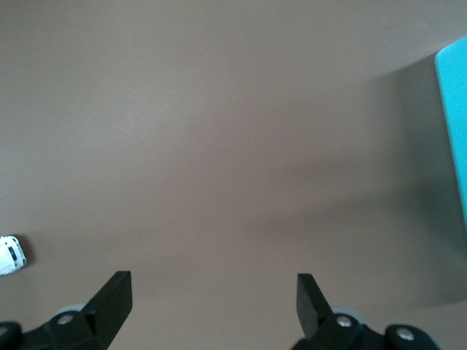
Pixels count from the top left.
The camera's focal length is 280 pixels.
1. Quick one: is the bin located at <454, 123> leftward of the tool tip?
no
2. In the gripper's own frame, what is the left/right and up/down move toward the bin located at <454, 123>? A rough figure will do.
11 inches right, then 4 inches up
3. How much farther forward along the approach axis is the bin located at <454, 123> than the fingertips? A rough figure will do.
8 inches
